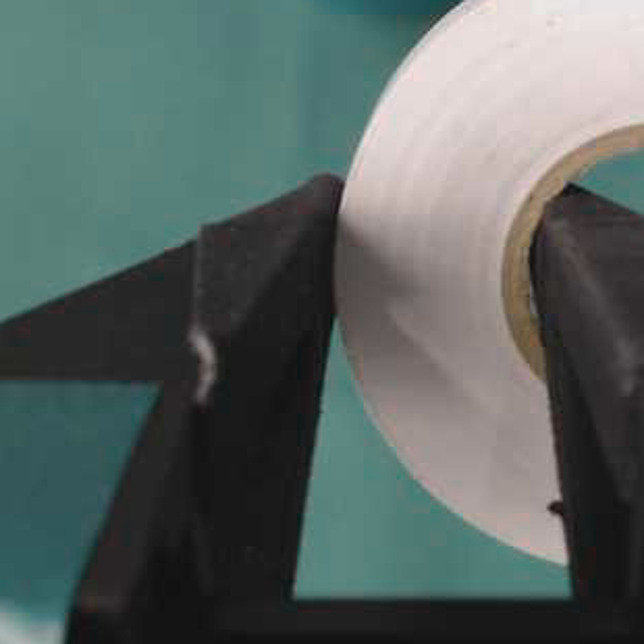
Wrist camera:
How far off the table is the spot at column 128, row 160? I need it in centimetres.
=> 0.0 cm.
